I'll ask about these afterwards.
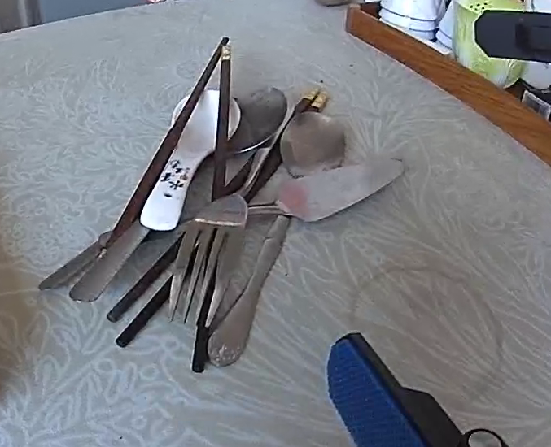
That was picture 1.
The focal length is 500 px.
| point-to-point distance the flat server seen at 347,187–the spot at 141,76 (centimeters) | 19.8 |
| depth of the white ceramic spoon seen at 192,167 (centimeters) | 25.0 |
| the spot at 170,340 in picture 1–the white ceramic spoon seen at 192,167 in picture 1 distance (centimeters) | 9.3 |
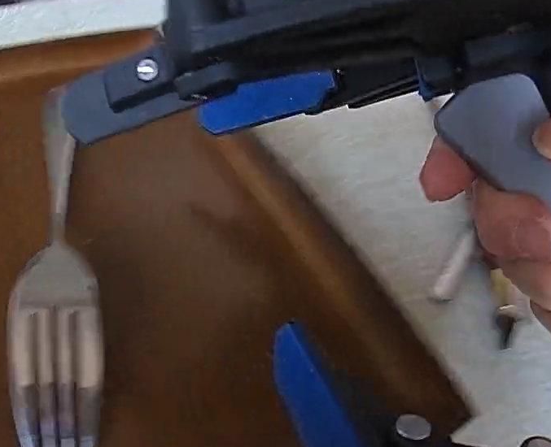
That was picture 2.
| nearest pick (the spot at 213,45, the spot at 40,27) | spot at 213,45 |
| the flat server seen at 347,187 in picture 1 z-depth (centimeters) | 27.9 |
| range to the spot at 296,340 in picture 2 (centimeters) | 10.8 |
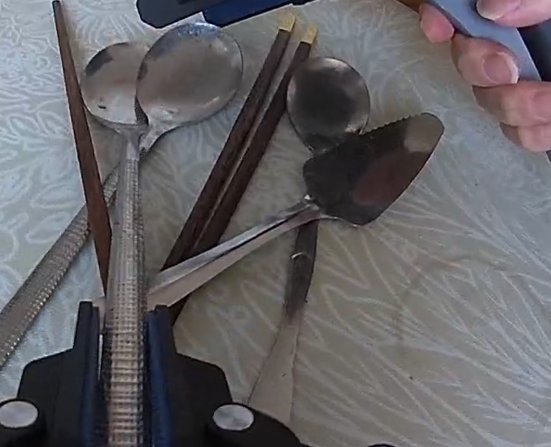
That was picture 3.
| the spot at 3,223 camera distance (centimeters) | 15.7 |
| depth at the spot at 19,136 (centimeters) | 18.4 |
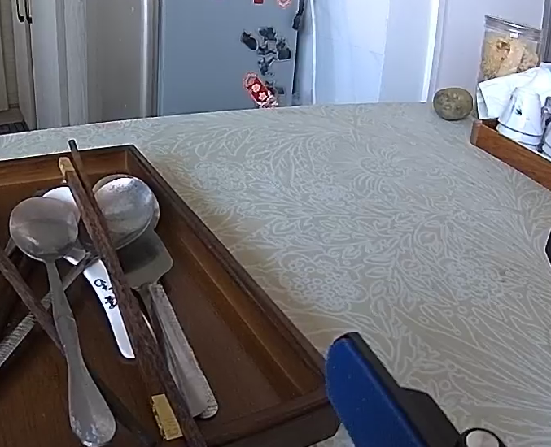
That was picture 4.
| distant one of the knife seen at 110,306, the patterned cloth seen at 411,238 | patterned cloth |
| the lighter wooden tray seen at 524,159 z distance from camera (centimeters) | 52.4 |
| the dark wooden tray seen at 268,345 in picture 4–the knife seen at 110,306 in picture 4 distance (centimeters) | 7.7 |
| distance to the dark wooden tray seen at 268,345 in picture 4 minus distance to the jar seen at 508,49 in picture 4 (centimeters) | -40.4 |
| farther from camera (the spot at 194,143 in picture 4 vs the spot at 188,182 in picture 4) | spot at 194,143 in picture 4 |
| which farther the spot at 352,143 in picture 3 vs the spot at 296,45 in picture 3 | spot at 296,45 in picture 3 |
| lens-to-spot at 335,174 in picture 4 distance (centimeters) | 45.1 |
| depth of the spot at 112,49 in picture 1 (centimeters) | 41.4 |
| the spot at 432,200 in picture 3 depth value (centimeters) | 21.3 |
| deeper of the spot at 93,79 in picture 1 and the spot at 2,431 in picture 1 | spot at 93,79 in picture 1 |
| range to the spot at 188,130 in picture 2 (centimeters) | 25.1 |
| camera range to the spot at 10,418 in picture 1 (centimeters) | 15.7 |
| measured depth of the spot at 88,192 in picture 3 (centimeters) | 16.7 |
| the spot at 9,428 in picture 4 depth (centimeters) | 16.5 |
